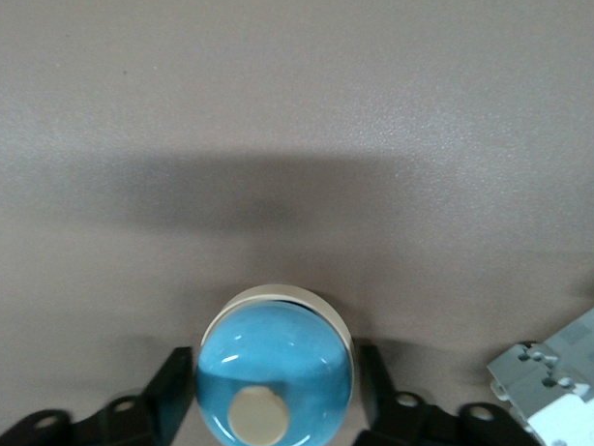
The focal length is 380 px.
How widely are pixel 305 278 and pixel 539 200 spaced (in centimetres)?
9.3

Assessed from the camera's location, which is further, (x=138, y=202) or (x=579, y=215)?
(x=138, y=202)

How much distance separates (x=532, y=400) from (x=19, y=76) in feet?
0.748

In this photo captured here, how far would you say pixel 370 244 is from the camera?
146 millimetres

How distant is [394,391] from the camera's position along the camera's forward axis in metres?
0.117

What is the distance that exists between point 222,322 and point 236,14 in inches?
4.57

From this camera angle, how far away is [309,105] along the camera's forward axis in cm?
14.3

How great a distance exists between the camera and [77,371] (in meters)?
0.171

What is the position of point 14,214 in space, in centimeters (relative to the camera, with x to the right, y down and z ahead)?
(-12.5, -0.4, 16.5)

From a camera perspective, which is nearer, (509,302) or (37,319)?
(509,302)

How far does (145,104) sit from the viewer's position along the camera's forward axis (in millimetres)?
151

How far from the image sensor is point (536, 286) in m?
0.140

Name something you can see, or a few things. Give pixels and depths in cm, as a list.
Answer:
- blue bell [276,377]: 12.1 cm
- grey breaker [559,377]: 11.8 cm

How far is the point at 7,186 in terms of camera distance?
0.164m

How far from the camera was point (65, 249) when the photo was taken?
0.164m

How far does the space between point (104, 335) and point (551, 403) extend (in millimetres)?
172

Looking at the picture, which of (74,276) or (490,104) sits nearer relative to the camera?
(490,104)

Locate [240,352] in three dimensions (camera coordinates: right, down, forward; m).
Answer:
(-0.019, 0.043, 0.125)
